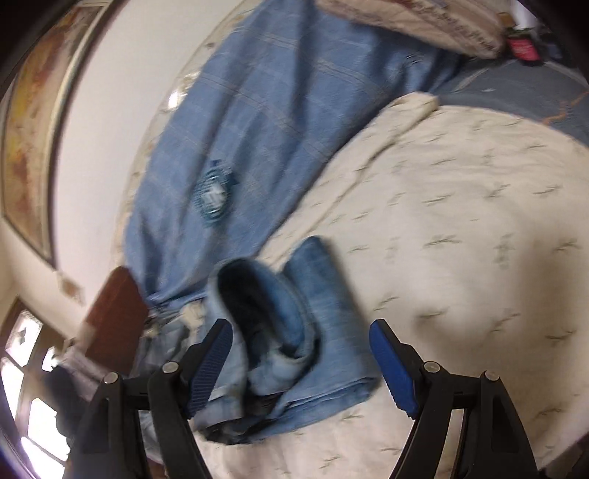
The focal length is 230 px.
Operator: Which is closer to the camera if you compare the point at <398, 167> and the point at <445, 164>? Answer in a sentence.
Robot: Of the two, the point at <398, 167> and the point at <445, 164>, the one nearest the camera is the point at <445, 164>.
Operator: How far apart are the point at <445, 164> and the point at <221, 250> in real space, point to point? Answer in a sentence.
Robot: In the real scene, the point at <445, 164> and the point at <221, 250> are separated by 0.517 m, point to point.
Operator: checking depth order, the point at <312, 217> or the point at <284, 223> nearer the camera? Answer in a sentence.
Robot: When the point at <312, 217> and the point at <284, 223> are compared by distance to the camera, the closer is the point at <312, 217>.
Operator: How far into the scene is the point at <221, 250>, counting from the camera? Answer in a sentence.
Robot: The point at <221, 250> is at a depth of 0.556 m.
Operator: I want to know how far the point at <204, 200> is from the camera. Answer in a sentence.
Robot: The point at <204, 200> lies at roughly 0.522 m from the camera.
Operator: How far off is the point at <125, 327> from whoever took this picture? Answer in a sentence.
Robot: The point at <125, 327> appears at a camera distance of 0.838 m.
